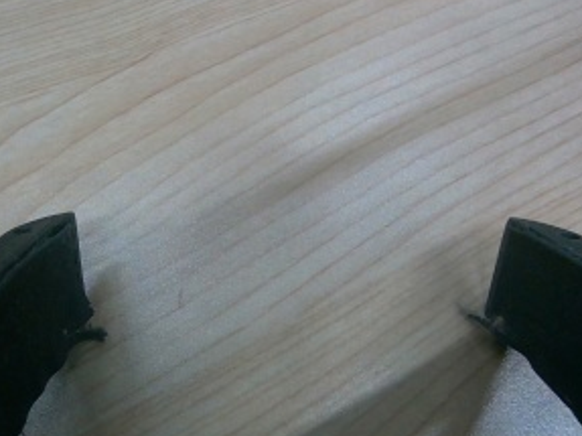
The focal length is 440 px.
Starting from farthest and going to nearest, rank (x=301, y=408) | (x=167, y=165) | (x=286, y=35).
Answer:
(x=286, y=35)
(x=167, y=165)
(x=301, y=408)

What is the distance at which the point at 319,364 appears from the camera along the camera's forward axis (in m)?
0.100

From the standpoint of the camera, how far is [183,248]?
107 millimetres

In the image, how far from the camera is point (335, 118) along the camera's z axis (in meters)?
0.126

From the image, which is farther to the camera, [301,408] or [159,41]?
[159,41]

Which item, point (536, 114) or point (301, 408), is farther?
point (536, 114)

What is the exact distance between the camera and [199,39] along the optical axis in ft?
0.443

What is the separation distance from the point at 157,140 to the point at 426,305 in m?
0.081

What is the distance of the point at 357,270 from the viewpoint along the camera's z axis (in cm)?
10.9

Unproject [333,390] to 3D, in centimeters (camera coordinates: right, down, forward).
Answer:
(0.9, 3.8, 9.8)

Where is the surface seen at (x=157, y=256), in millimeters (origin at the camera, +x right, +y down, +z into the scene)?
(-33, 10, 106)

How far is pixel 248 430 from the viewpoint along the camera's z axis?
0.093m

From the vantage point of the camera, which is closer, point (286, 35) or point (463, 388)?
point (463, 388)

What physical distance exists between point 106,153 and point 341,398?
86mm

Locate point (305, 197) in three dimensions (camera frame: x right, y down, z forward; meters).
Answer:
(0.003, -0.005, 0.116)

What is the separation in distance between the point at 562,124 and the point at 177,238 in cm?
11.0

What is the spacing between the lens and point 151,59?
0.130 meters

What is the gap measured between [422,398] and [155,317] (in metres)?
0.063

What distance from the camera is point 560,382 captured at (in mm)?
79

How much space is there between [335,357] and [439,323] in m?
0.026

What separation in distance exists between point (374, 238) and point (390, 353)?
28mm

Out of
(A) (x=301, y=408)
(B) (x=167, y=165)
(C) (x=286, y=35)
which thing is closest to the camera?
(A) (x=301, y=408)

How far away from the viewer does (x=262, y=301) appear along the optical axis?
104 millimetres
